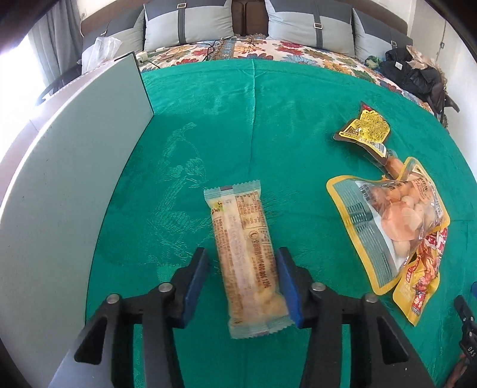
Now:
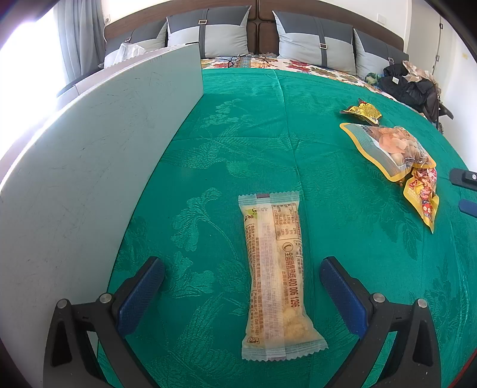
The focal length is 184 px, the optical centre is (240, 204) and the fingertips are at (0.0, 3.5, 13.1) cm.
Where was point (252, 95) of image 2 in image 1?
[212, 113]
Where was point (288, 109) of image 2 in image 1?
[257, 139]
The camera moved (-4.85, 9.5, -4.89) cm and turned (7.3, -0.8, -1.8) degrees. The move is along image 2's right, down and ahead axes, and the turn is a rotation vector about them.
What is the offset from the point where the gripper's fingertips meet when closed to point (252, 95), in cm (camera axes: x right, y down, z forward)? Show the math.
Match in image 1: (212, 113)
Lens distortion: too large to triangulate
Depth by eye ≈ 26.5 cm
Right of the camera ≈ 1.9 cm
Down from the camera ≈ -18.1 cm
From the fingertips = (right, down, depth) − fingertips = (1.9, -18.1, 26.5) − (0.0, 3.5, 13.1) = (1.9, -21.6, 13.4) cm
Between the fingers? no
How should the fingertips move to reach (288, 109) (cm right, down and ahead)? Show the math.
Match in image 1: (257, 139)
Lens distortion: too large to triangulate
Depth by eye ≈ 23.3 cm
Right of the camera ≈ 6.9 cm
Down from the camera ≈ -13.7 cm
From the fingertips = (right, down, depth) − fingertips = (6.9, -13.7, 23.3) − (0.0, 3.5, 13.1) = (6.9, -17.2, 10.2) cm
Between the fingers? no
